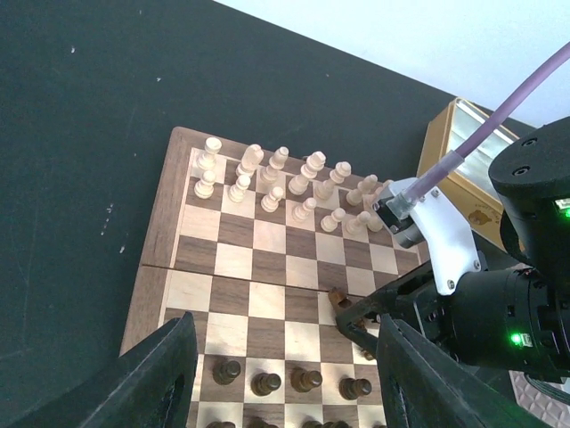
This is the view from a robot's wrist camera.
I'd like to know which is nearer the camera: the spot at pixel (343, 86) or the spot at pixel (117, 132). the spot at pixel (117, 132)
distance from camera to the spot at pixel (517, 350), in centimeters? Spell it out. eighteen centimetres
Along the viewing direction, how far away is the spot at pixel (274, 144), in centimeters? Spell it out. forty centimetres
